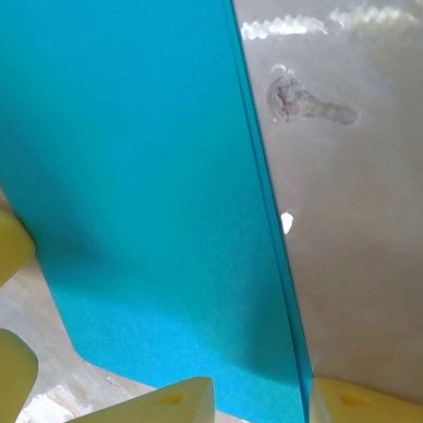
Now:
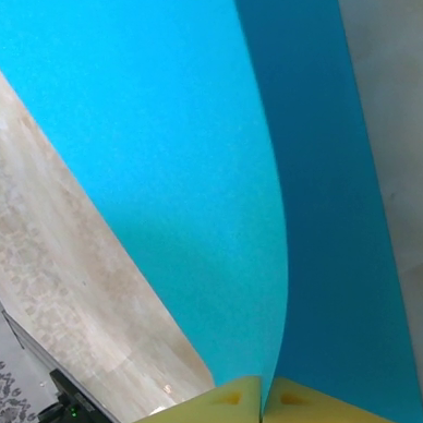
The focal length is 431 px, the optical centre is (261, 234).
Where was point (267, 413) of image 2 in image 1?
on the gripper
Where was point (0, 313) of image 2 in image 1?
out of view
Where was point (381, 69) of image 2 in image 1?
out of view
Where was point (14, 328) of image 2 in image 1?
out of view
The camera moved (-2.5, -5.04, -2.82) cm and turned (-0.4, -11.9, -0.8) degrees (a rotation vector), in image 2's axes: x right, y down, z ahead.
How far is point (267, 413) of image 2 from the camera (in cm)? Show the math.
Same point in image 1: it moves with the camera, so can't triangulate
Depth ~ 7.2 cm
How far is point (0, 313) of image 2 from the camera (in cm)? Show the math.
Same point in image 1: out of view, so can't triangulate
Depth ~ 67.1 cm
